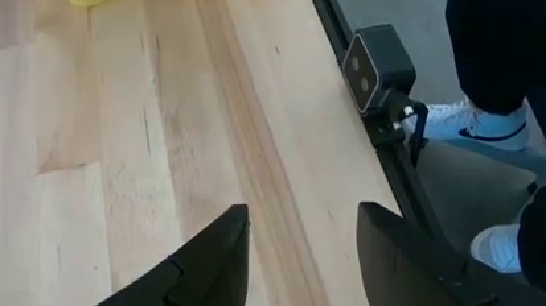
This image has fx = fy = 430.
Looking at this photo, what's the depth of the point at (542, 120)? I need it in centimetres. About 74.8cm.
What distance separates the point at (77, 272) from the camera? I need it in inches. About 10.3in.
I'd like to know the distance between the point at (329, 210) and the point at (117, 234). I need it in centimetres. About 13.8cm.
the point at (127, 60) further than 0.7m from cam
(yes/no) No.
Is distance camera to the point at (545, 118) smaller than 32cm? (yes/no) No.
